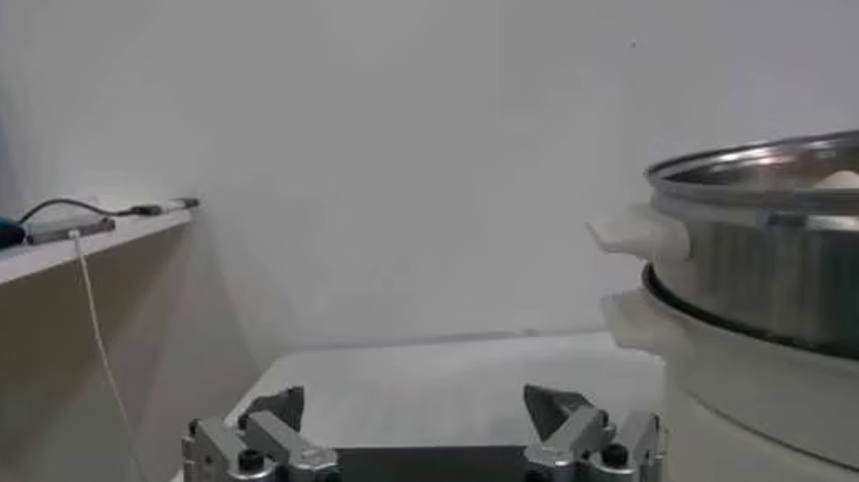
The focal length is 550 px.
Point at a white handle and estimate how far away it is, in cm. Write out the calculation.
Pixel: (639, 232)
Endpoints: (591, 233), (688, 233)
Span in pixels = 688 - 591 = 97 px
Actual span ~ 5.4 cm
Depth = focal length * actual span / span in pixels = 550 * 5.4 / 97 = 30.6 cm
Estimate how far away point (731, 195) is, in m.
0.264
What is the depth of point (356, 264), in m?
0.717
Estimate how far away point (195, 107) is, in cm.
70.7
